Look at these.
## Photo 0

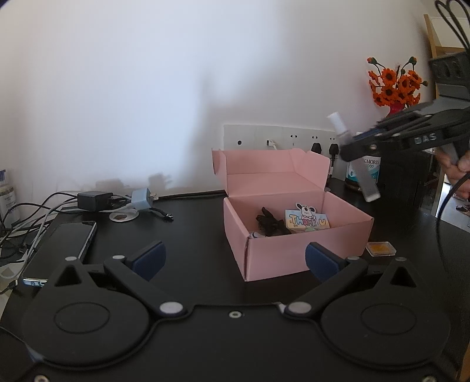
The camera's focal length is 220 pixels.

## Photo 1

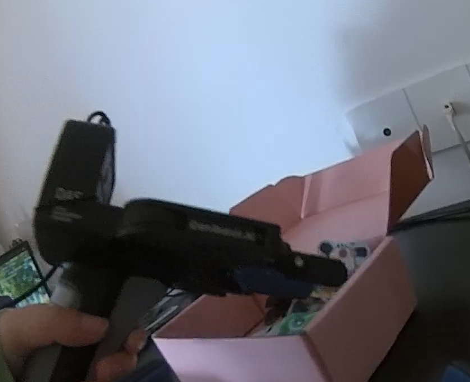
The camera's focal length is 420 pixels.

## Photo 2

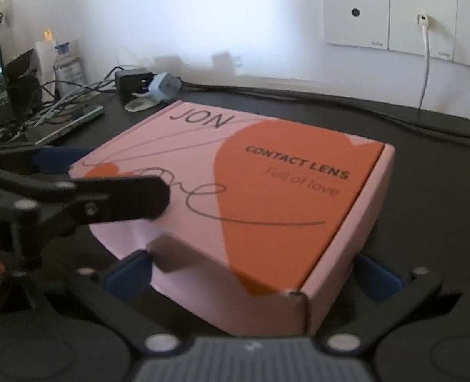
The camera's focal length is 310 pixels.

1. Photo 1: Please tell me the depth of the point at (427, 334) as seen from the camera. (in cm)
roughly 23.8 cm
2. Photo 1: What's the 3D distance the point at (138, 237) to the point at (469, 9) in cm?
roughly 45.1 cm
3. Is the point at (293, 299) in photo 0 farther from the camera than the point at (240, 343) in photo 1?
no
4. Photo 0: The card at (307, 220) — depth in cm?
roughly 32.5 cm
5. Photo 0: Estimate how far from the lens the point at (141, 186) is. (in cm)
roughly 47.4 cm
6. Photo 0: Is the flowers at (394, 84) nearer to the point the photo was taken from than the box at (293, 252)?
no
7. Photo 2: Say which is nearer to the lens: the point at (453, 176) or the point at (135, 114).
the point at (453, 176)
